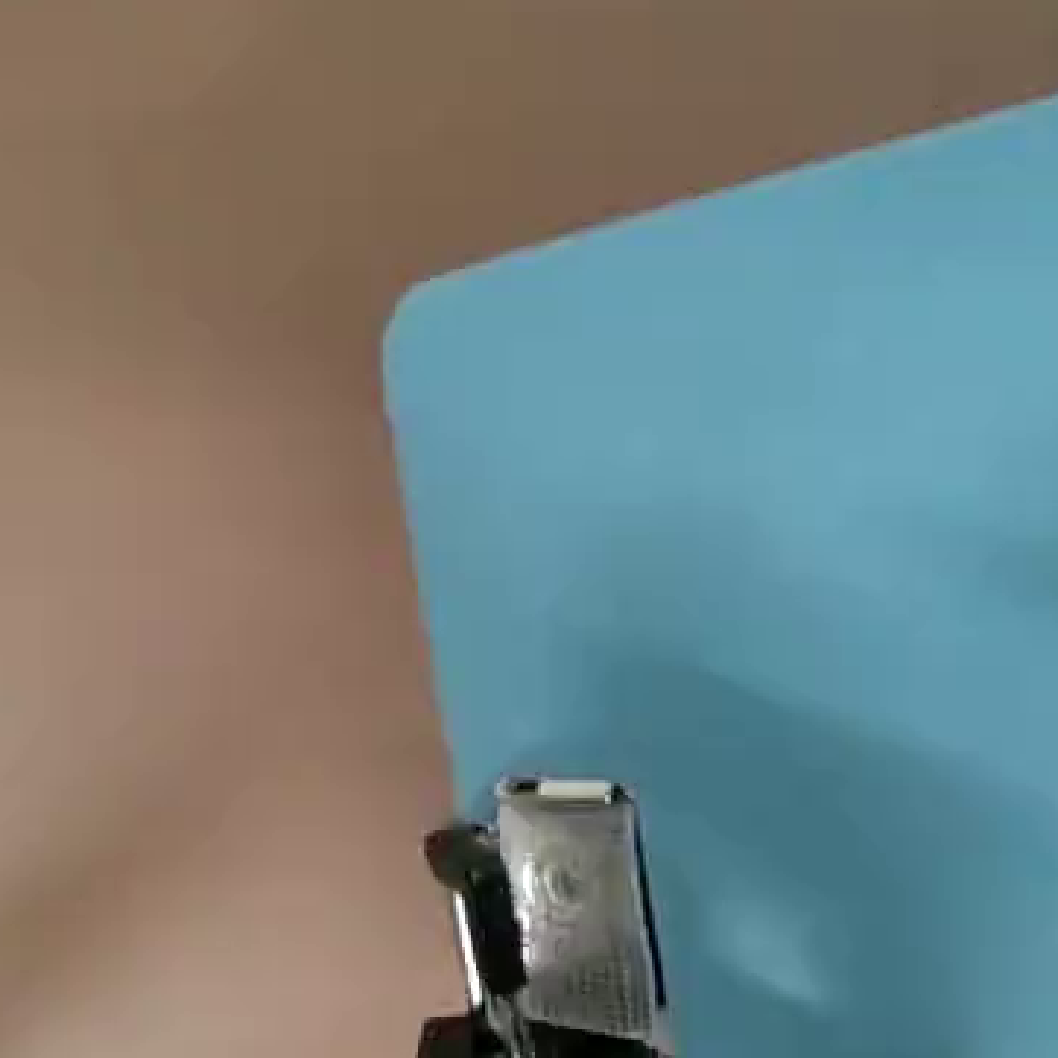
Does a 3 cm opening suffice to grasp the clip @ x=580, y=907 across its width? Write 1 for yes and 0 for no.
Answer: 1
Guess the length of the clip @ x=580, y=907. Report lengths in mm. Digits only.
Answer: 28
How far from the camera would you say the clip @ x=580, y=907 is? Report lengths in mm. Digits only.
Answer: 126
